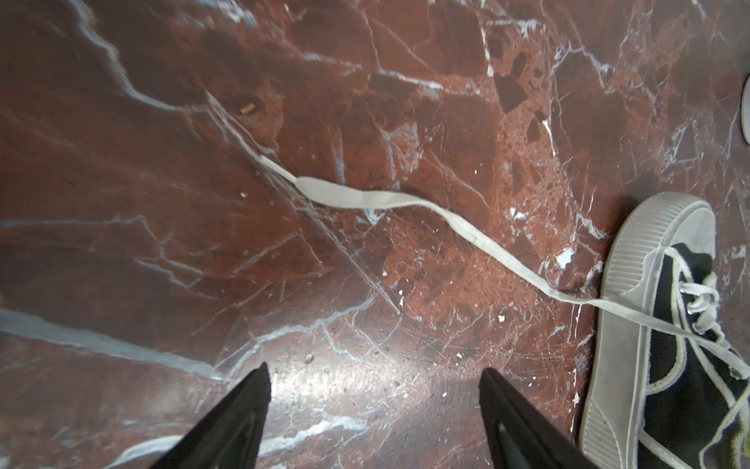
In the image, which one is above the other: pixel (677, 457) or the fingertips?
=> The fingertips appear above pixel (677, 457) in the image.
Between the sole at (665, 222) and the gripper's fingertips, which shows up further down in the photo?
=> The gripper's fingertips are further down in the photo.
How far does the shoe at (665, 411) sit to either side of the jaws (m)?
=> From here, 0.210 m right.
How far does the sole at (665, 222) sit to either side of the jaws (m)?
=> From here, 0.239 m right.
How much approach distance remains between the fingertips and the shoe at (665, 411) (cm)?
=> Roughly 5.0 cm.
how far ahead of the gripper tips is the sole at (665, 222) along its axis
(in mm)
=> Close to 130 mm.
